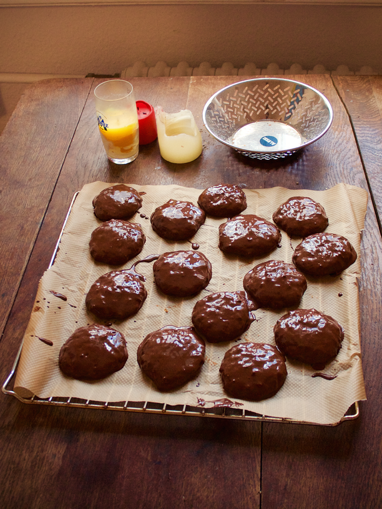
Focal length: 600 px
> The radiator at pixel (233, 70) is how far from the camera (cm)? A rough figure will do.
133
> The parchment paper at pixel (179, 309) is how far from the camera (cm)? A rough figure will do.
83
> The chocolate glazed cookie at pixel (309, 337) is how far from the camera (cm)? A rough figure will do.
77
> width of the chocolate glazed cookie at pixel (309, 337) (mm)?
89
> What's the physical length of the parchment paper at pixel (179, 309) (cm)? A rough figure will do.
44
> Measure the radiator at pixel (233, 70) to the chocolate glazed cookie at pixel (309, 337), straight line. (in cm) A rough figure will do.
76
